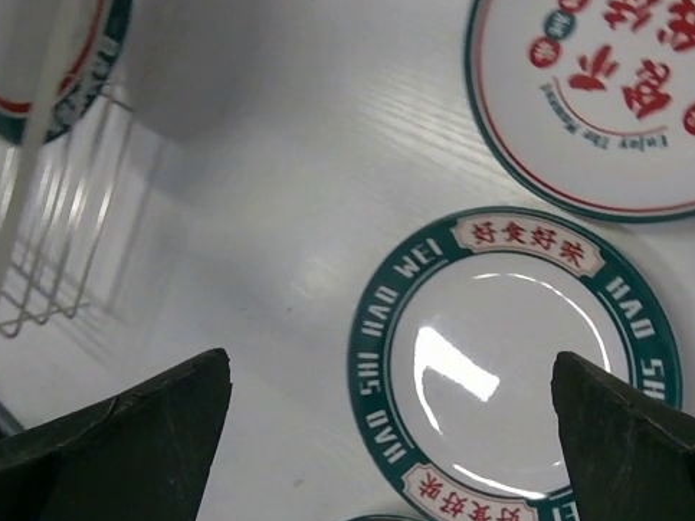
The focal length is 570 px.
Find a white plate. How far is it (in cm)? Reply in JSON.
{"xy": [469, 311], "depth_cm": 35.5}
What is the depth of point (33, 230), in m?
0.554
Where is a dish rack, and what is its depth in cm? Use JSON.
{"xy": [33, 266], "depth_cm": 55.7}
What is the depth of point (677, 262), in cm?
30.0
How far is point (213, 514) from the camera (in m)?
0.466
